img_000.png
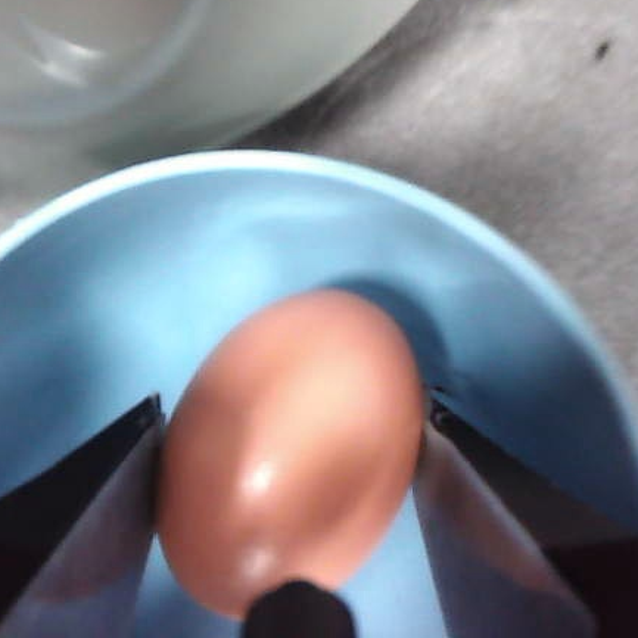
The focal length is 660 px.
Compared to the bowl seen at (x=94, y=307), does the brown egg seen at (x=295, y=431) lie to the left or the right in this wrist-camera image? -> right
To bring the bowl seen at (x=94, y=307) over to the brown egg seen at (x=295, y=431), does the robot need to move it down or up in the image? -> down
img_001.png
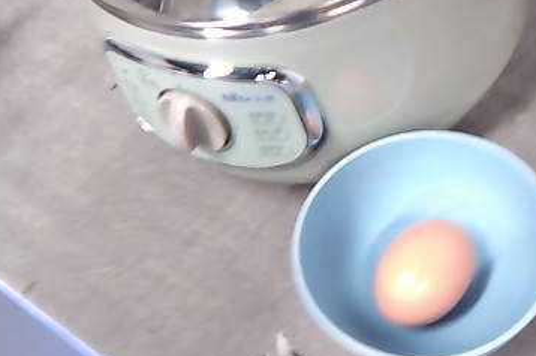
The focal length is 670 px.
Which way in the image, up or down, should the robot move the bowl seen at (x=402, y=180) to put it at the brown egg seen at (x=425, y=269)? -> down
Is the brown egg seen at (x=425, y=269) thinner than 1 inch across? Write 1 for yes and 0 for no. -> 0
